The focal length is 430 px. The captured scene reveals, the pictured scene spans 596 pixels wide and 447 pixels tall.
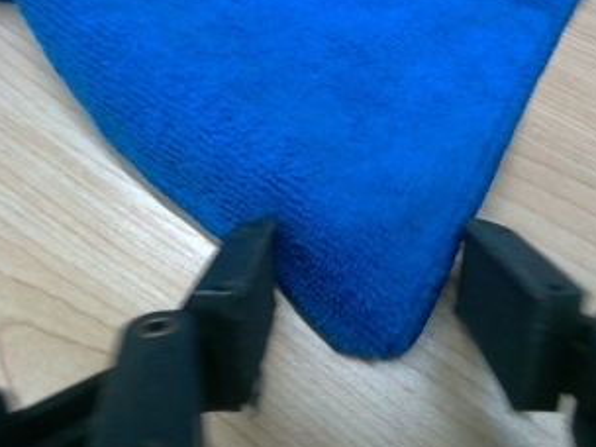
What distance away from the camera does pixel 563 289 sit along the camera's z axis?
64 mm

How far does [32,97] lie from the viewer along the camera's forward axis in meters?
0.150

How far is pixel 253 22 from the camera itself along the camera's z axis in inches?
5.35

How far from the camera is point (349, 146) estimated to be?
0.103 m

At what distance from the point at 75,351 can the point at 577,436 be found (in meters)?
0.108

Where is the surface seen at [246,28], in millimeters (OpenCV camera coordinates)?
(-16, -60, 133)

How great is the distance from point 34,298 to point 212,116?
0.067m

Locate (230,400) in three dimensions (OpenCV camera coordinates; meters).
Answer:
(-0.011, 0.030, 0.073)

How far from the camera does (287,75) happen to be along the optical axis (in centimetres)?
12.0

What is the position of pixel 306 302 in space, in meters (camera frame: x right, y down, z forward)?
(0.002, 0.017, 0.092)

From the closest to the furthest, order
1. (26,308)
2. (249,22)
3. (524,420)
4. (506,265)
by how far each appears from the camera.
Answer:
(506,265) < (524,420) < (26,308) < (249,22)

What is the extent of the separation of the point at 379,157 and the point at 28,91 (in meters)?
0.125

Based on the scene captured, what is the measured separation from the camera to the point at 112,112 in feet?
0.375

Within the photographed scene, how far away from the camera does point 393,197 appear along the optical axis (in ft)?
0.310

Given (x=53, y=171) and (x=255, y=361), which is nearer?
(x=255, y=361)

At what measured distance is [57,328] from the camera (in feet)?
0.369

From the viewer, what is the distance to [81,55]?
0.120 metres

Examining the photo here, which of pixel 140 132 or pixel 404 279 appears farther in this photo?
pixel 140 132

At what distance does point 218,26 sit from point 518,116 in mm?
96

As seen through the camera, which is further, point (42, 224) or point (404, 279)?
point (42, 224)

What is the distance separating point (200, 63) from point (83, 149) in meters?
0.049

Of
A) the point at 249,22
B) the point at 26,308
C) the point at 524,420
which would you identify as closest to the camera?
the point at 524,420

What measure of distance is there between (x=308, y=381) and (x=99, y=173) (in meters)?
0.088
